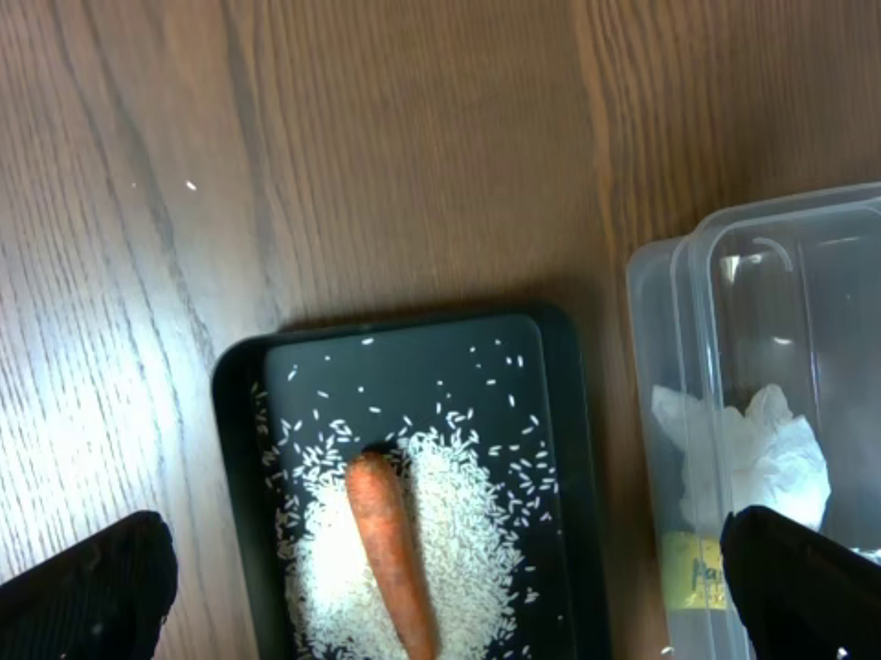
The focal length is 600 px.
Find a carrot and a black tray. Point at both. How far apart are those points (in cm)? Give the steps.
Carrot: at (373, 488), depth ~ 31.8 cm
Black tray: at (413, 367), depth ~ 33.9 cm
Gap in the image plane ~ 6.7 cm
Depth gap = 33.9 - 31.8 = 2.1 cm
Total distance = sqrt(gap in the image plane**2 + depth gap**2) = sqrt(6.7**2 + 2.1**2) = 7.0 cm
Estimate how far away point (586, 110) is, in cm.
34.0
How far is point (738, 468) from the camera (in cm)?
34.5
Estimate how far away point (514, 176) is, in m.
0.34
